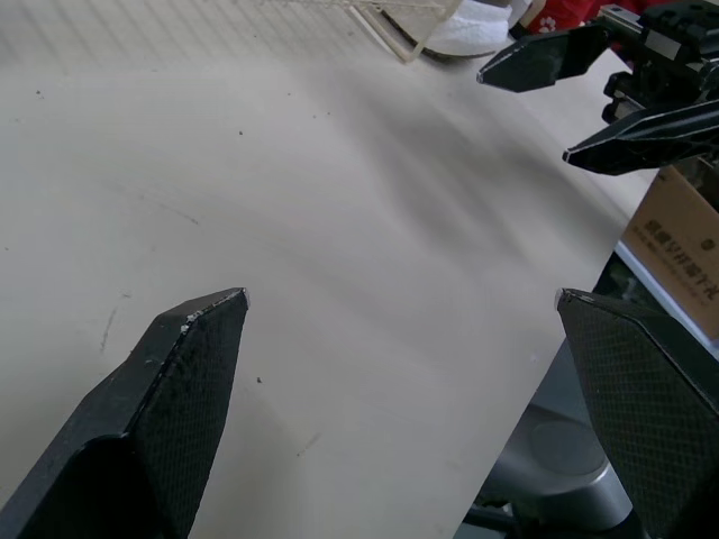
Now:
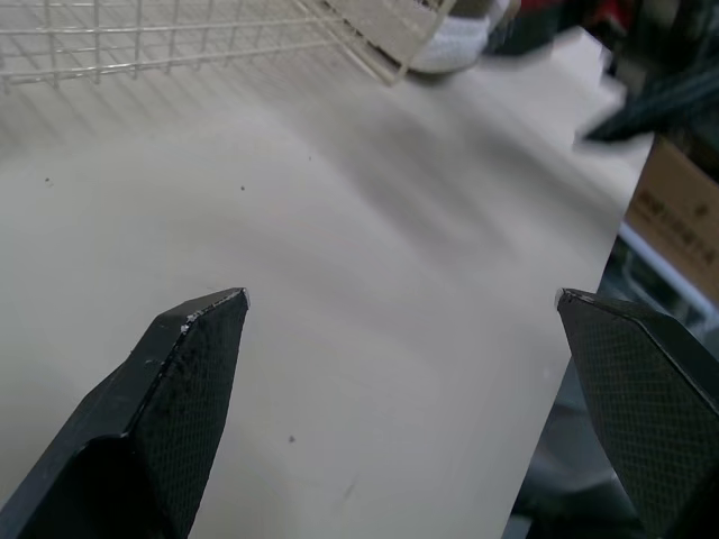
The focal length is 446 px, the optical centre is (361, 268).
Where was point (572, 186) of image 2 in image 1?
[578, 185]
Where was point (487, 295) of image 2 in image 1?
[479, 274]
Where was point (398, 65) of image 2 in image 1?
[414, 44]
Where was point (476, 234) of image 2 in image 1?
[475, 214]
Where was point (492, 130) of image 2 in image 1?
[503, 120]
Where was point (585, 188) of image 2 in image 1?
[591, 189]
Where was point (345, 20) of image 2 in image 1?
out of view
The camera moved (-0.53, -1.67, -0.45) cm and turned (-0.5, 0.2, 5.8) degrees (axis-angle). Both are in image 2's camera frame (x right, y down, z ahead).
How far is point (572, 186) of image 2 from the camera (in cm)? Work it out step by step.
Match in image 1: (578, 185)
Lens distortion: small
Corrected for the turn = (578, 185) rotated by (0.5, -0.2, -5.8) degrees = (567, 160)
Shift in y = 160 - 186 = -26 px
Pixels from centre = 160 - 268 = -108 px
Depth = (focal length * move down - pixels from centre * move ahead) / shift = (446 * (-1.67) - (-108) * (-0.45)) / (-26) = (-744.82 - 48.6) / (-26) = -793.42 / (-26) = 30.5 cm
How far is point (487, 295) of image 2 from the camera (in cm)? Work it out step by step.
Match in image 1: (479, 274)
Lens distortion: small
Corrected for the turn = (479, 274) rotated by (0.5, -0.2, -5.8) degrees = (477, 258)
Shift in y = 258 - 295 = -37 px
Pixels from centre = 258 - 268 = -10 px
Depth = (focal length * move down - pixels from centre * move ahead) / shift = (446 * (-1.67) - (-10) * (-0.45)) / (-37) = (-744.82 - 4.5) / (-37) = -749.32 / (-37) = 20.3 cm
